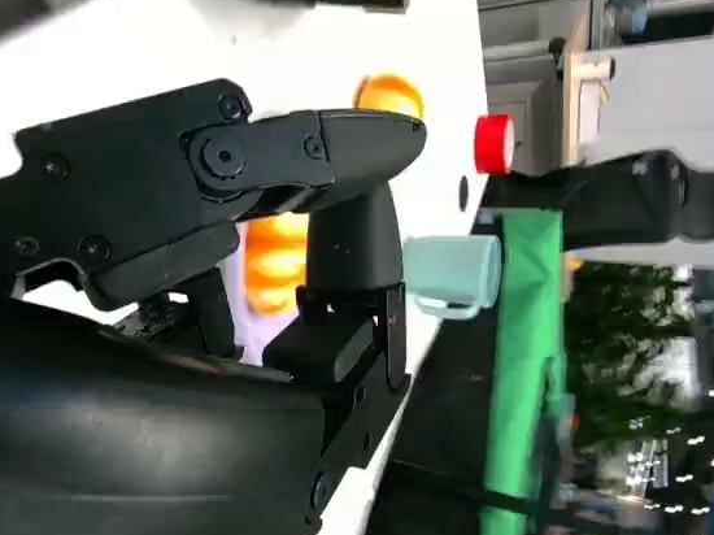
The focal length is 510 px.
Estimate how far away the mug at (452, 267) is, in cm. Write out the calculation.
Real span ≈ 8.9 cm
Edge pixels: (452, 236), (452, 318)
Span in pixels = 318 − 236 = 82 px
Distance = focal length × real span / span in pixels = 510 × 8.9 / 82 = 55.4 cm
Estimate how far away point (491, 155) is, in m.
0.783
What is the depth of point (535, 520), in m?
0.812
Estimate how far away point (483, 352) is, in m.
0.990
